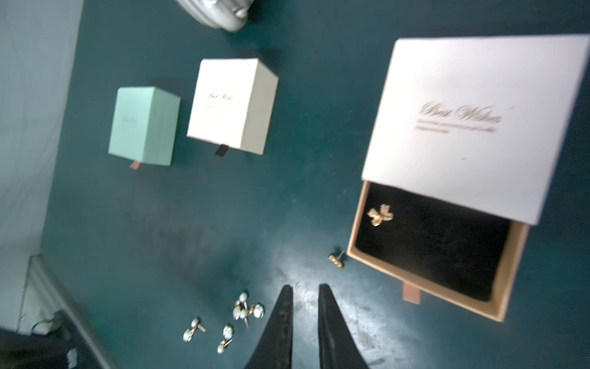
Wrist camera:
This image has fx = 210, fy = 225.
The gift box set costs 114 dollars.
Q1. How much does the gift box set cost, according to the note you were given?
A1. The gift box set costs 114 dollars.

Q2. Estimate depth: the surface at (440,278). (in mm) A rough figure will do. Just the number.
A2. 139

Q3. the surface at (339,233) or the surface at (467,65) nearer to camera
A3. surface at (467,65)

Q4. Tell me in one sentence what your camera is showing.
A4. A dark green surface holds a large white box with its dark-lined drawer pulled out, two smaller boxes in white and mint green, and several small metallic pieces, with dark gripper fingers at the bottom edge.

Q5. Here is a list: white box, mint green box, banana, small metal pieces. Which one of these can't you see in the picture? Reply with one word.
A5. Banana

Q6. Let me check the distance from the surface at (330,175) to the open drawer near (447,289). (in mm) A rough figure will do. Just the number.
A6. 116

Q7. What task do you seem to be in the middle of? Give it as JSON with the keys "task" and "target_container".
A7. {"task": "seemingly sorting small metallic pieces into a box", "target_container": "large white box with its drawer pulled out"}

